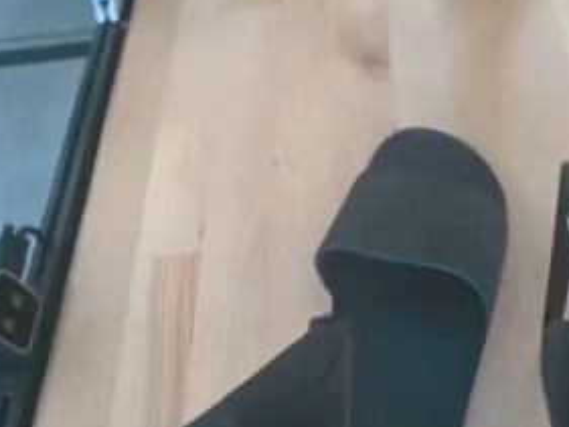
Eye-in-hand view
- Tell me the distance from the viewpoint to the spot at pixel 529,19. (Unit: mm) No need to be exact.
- I'd estimate 536 mm.
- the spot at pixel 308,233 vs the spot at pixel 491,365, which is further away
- The spot at pixel 308,233 is the more distant one.
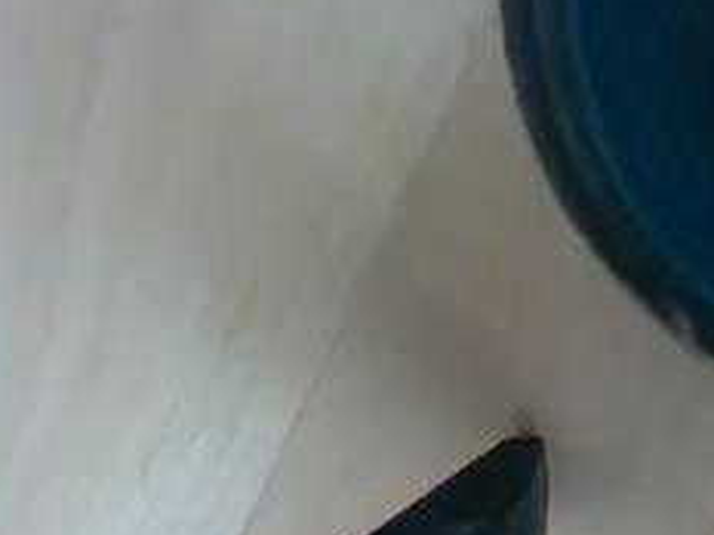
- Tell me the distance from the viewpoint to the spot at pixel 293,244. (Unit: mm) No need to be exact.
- I'd estimate 103 mm.
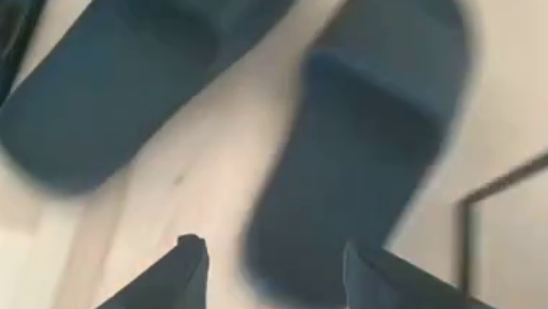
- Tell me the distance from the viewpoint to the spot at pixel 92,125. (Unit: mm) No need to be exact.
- I'd estimate 278 mm.
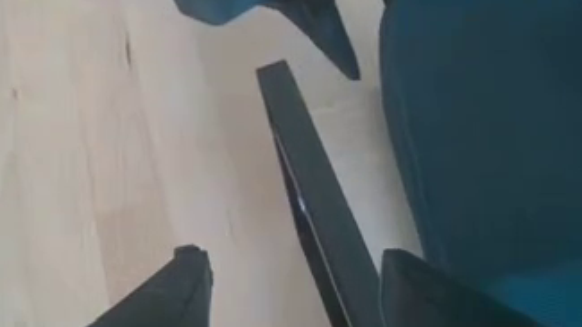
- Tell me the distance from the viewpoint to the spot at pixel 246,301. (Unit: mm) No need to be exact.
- I'd estimate 340 mm.
